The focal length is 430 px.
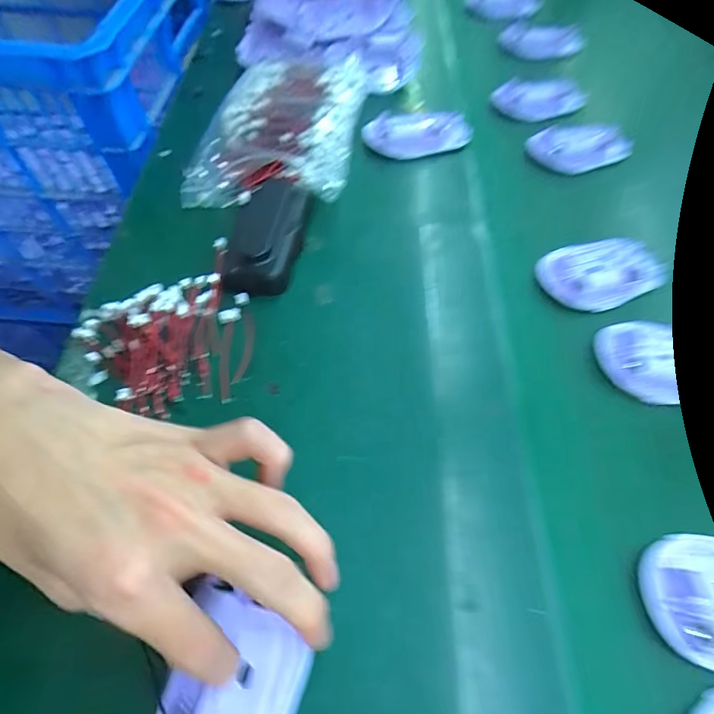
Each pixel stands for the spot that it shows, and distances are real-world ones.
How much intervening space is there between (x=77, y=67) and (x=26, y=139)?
4.67 inches

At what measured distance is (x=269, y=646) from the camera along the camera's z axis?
200 millimetres

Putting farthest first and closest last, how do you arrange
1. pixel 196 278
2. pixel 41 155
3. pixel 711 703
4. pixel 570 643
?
pixel 41 155, pixel 196 278, pixel 570 643, pixel 711 703

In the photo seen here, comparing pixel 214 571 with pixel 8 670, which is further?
pixel 8 670

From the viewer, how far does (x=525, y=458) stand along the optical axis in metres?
0.288

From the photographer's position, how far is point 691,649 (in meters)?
0.206

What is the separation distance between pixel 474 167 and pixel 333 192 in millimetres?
147

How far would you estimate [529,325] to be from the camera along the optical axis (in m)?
0.315

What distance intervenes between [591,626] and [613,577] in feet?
0.099

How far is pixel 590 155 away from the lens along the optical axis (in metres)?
0.388

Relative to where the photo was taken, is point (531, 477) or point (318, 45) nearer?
point (531, 477)

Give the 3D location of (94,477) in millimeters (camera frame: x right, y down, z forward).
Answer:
(-99, 46, 160)

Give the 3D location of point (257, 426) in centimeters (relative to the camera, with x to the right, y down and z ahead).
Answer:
(-4.4, 3.0, 18.7)

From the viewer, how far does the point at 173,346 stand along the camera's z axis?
11.21 inches

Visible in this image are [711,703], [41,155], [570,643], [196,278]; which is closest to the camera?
[711,703]

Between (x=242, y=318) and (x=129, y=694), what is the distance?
0.218m

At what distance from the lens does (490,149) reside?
40.0 centimetres

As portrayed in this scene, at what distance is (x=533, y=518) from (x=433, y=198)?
260 mm

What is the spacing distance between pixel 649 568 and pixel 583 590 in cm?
4.2

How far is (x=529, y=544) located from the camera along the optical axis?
0.275 meters

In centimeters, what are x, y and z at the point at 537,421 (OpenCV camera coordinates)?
(12.5, 4.4, 29.4)

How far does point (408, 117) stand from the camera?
416 mm

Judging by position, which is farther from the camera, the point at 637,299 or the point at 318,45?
the point at 318,45
